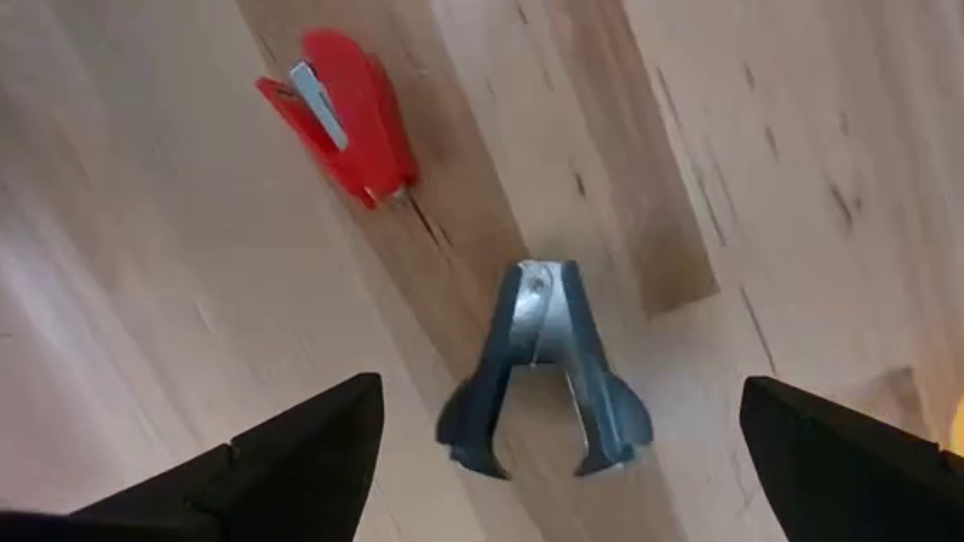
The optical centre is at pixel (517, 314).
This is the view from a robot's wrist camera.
Suppose the fingertips of the gripper sit at the origin. Along the camera axes, x right, y down, z forward, where is the red stapler, in millimetres? -51, -67, 22
If the gripper had to move its fingertip point to the grey-blue staple remover, what x, y, z displacement in millimetres along the camera axes (x right, y down, z forward) would that be? -5, -18, 33
